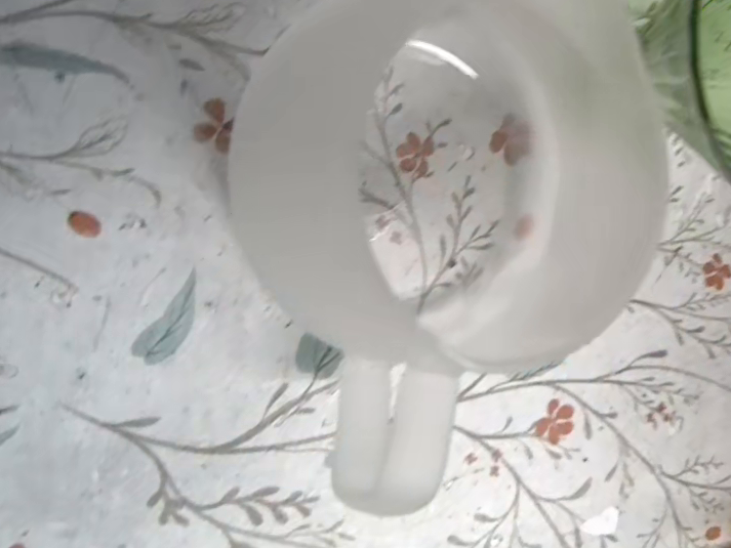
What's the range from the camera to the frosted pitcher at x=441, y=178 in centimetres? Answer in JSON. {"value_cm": 22.3}
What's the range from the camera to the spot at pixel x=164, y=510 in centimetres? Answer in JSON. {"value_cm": 21.5}
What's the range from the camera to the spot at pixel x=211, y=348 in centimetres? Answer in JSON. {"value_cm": 21.2}
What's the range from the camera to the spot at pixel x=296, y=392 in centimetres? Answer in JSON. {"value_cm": 22.0}
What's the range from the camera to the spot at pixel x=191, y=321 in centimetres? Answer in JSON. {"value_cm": 20.9}
